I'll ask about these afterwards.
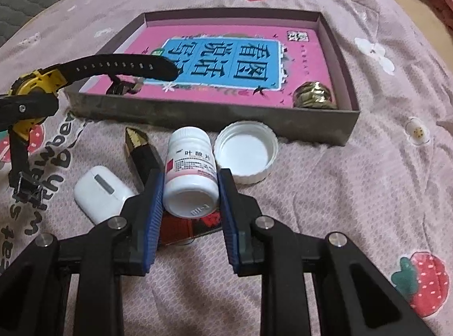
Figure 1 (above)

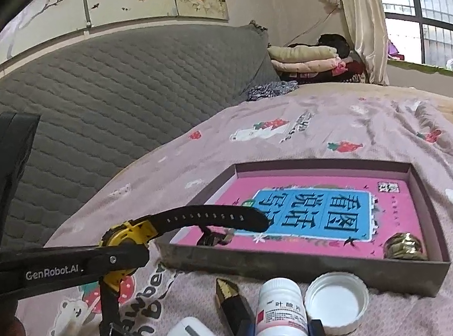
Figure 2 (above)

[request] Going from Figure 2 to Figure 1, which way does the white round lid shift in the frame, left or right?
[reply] left
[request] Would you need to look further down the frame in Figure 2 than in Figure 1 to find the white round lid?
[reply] yes
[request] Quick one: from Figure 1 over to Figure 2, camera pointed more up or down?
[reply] up
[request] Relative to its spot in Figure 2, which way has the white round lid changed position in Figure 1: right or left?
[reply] left
